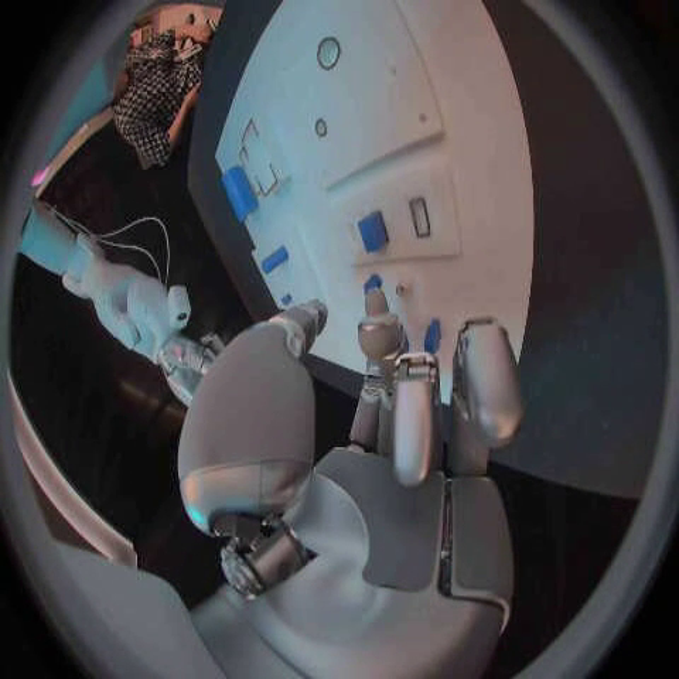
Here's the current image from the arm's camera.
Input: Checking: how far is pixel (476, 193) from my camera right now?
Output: approx. 0.090 meters
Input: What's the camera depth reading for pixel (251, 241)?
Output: approx. 0.324 meters
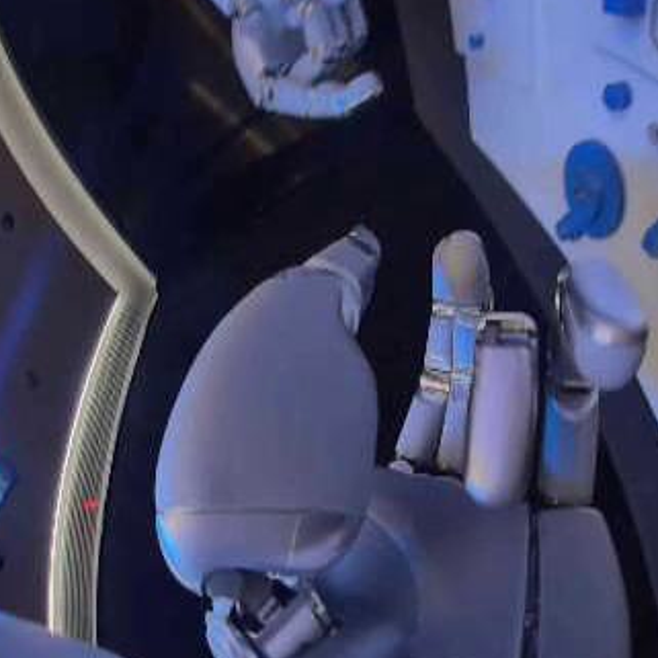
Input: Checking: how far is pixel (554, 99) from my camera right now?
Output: approx. 0.138 meters
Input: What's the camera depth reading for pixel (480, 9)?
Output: approx. 0.160 meters
